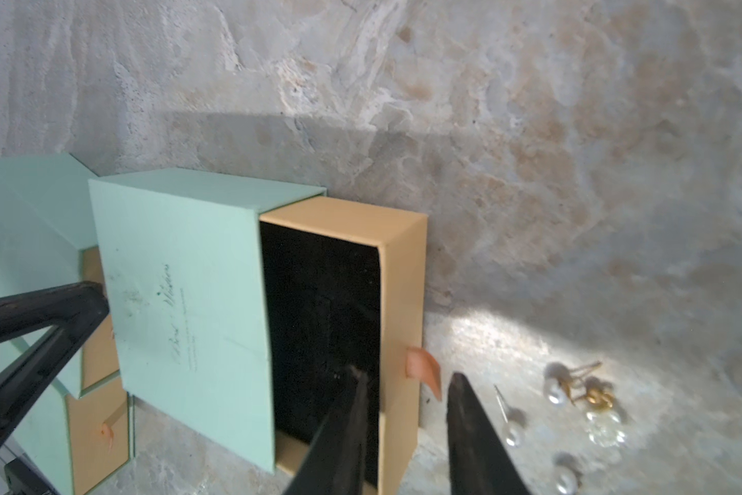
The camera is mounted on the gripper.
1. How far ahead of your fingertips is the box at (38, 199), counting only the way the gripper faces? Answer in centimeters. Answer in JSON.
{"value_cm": 8.7}
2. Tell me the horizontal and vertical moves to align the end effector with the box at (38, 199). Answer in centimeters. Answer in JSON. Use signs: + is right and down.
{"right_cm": -18.6, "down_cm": -1.1}
